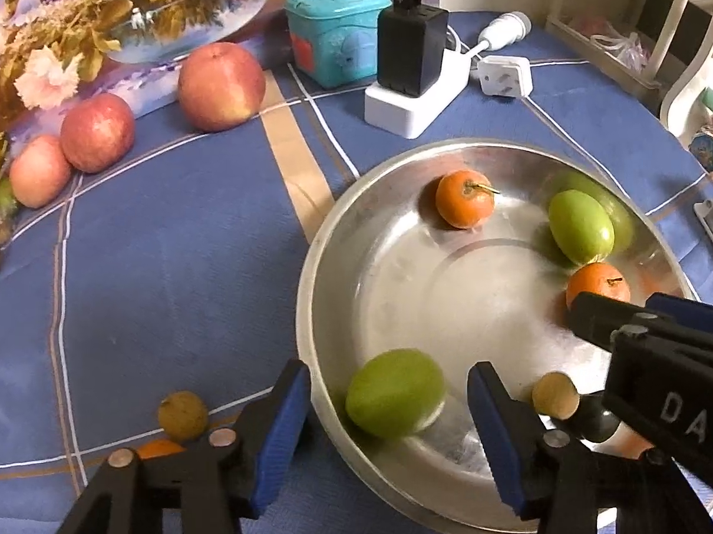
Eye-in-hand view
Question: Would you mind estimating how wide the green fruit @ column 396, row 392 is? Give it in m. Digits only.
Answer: 0.041

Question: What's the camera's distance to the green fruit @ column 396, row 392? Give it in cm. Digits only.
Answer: 13.2

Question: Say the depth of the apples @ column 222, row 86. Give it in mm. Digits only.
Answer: 233

